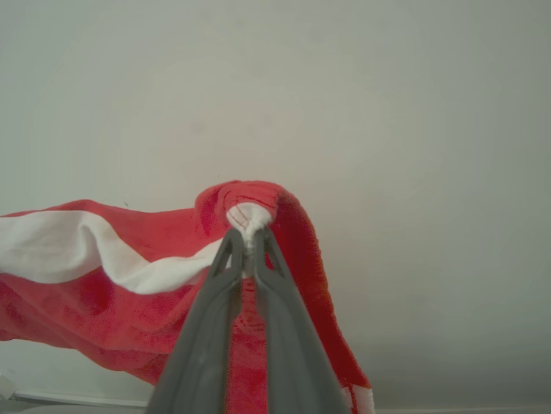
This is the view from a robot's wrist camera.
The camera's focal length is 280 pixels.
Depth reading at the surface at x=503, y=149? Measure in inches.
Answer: 11.7
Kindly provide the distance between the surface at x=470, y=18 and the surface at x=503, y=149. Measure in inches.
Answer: 5.2
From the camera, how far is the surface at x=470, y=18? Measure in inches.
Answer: 10.2
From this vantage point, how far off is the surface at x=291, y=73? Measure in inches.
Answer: 11.4
